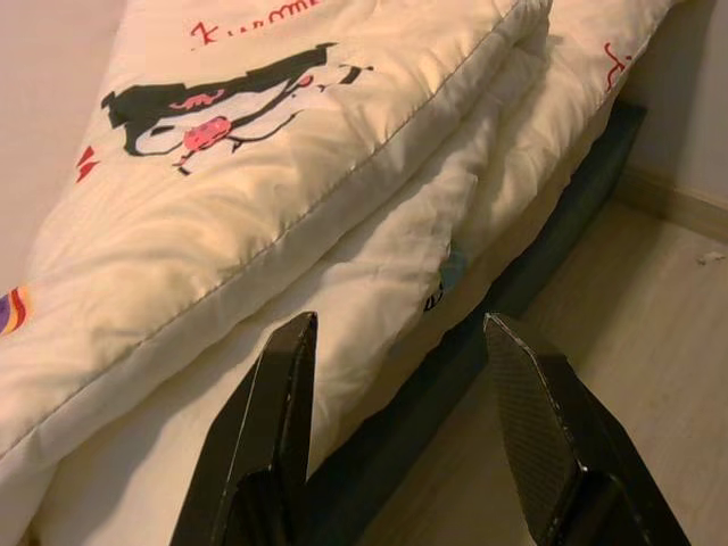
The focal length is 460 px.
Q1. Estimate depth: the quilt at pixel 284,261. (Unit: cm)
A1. 22.6 cm.

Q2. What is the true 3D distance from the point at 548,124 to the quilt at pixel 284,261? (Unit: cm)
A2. 28.3 cm.

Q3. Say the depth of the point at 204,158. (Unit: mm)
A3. 258 mm.

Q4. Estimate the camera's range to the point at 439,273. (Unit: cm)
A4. 29.4 cm.

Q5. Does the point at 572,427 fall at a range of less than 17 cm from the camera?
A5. Yep.

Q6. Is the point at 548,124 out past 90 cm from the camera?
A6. Nope.

